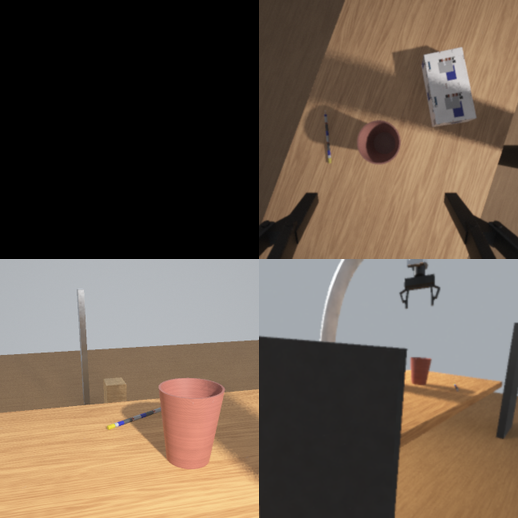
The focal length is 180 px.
the spot at pixel 451,242 / the cup @ 378,142 distance (centimeters) = 29.5
the box @ 447,88 depth from viewpoint (centimeters) = 41.2
est. distance the spot at pixel 302,164 to the pencil @ 327,138 (centimeters) = 10.3
the pencil @ 327,138 observed depth (centimeters) = 47.9
measured depth of the cup @ 378,142 (centimeters) = 46.9
the spot at pixel 457,42 camera distance (centimeters) = 47.9
